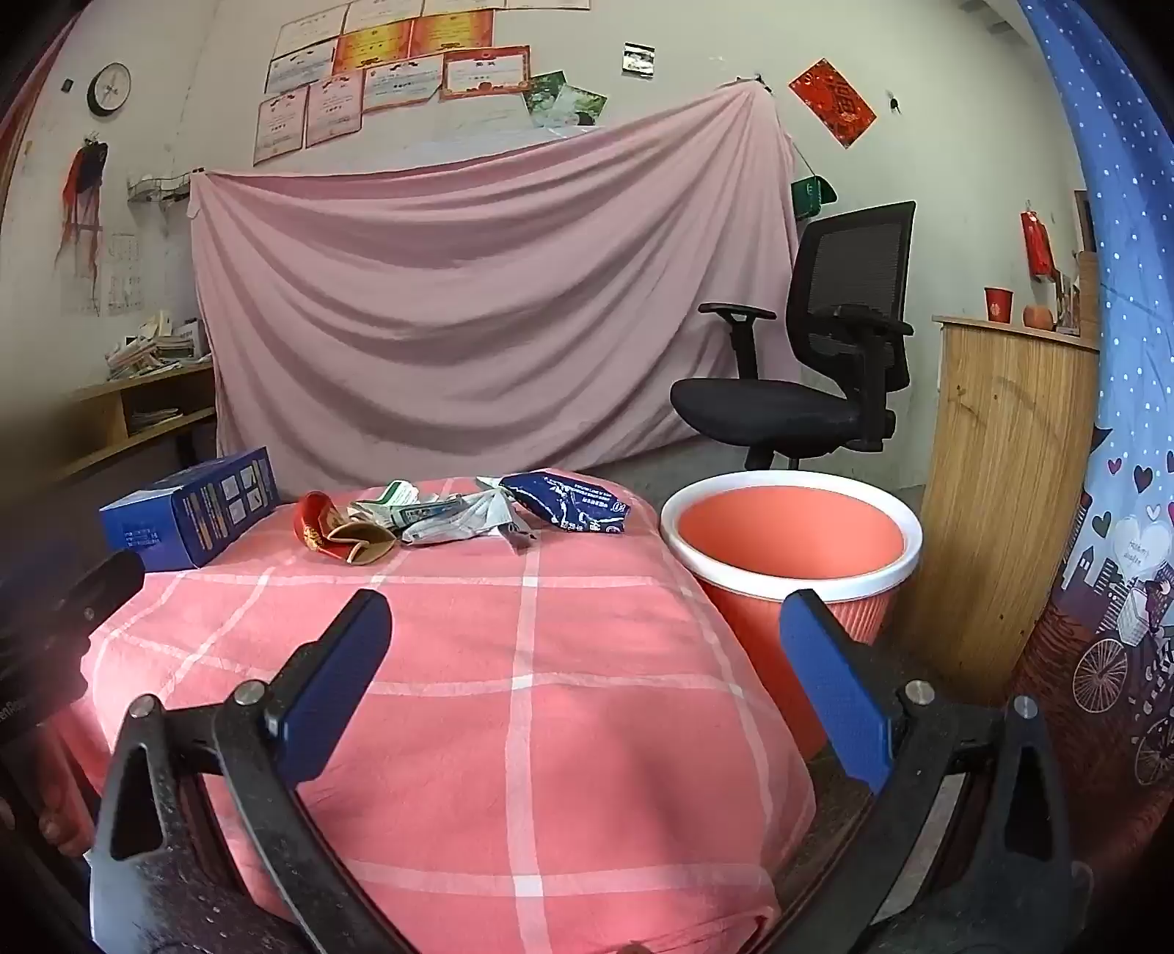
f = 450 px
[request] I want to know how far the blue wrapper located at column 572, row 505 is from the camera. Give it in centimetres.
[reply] about 36.0 centimetres
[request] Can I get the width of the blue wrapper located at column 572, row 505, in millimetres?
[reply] about 40 millimetres
